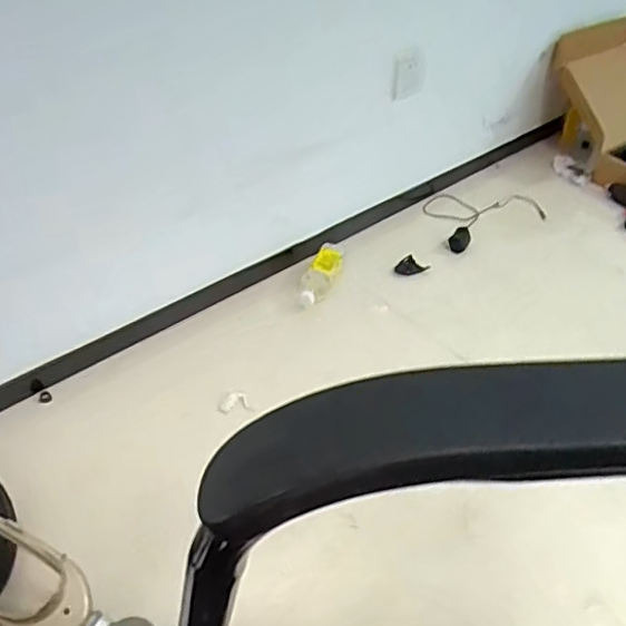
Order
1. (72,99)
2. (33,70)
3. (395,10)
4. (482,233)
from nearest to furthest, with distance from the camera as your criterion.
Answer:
(33,70) < (72,99) < (395,10) < (482,233)

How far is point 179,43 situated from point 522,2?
3.194 feet

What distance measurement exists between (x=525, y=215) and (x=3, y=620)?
4.349 ft

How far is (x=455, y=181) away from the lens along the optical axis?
61.57 inches

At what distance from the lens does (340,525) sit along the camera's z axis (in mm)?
804

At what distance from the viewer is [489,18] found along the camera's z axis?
52.72 inches

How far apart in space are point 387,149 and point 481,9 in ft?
1.108

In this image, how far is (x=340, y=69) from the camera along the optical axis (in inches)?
43.75

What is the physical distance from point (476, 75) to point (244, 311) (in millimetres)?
760

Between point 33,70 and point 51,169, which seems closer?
point 33,70

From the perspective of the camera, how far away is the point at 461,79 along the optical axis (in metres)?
1.407

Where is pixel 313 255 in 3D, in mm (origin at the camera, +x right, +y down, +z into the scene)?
(1, -121, 1335)

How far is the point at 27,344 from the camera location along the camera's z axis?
102.4cm

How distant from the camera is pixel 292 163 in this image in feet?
3.942

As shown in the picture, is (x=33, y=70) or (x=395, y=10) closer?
(x=33, y=70)

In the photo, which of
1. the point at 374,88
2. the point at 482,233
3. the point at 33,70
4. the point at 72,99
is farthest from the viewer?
the point at 482,233

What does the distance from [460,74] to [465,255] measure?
400mm

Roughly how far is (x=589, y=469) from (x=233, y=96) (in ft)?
2.669

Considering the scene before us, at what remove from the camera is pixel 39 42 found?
1.534ft

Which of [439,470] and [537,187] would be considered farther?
[537,187]

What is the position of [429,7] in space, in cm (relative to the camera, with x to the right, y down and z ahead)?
(21.7, -57.1, 117.9)

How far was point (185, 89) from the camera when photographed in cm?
85.1

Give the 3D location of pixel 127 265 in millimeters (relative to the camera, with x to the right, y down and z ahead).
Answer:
(-302, -77, 1026)
